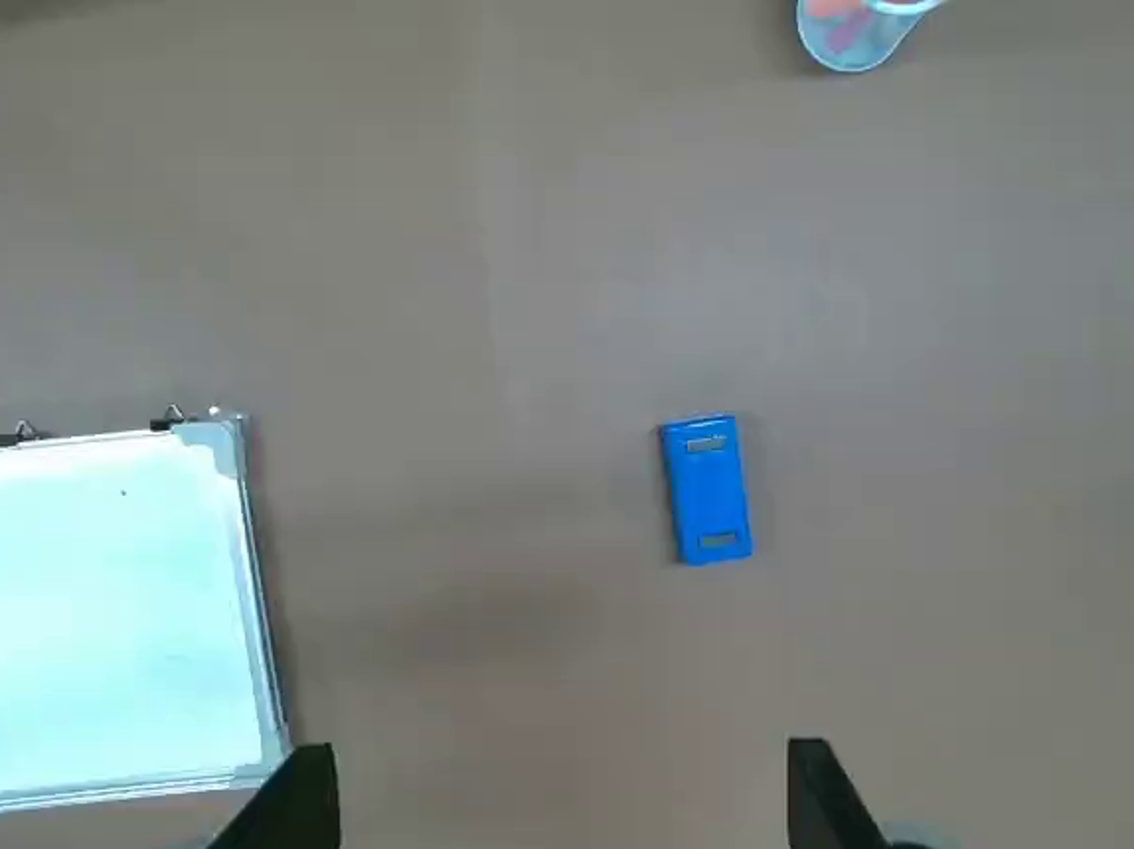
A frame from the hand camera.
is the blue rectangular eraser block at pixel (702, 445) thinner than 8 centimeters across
yes
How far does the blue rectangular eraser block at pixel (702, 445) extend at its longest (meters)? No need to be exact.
I'd guess 0.11 meters.
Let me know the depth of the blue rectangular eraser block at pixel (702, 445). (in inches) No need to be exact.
Approximately 22 inches.
